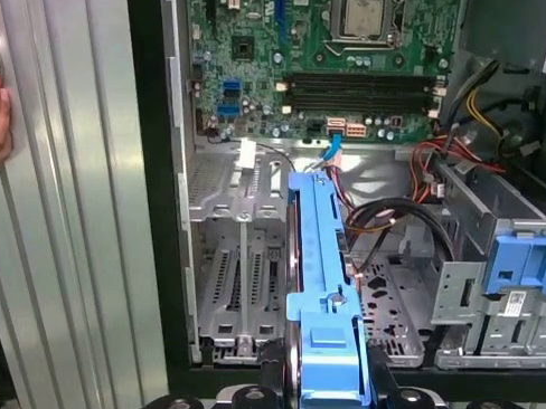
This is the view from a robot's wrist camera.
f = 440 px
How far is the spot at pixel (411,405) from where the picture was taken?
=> 10.6 centimetres.
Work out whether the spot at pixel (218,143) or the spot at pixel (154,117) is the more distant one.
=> The spot at pixel (218,143).
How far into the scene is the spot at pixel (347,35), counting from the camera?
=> 39.8 centimetres.
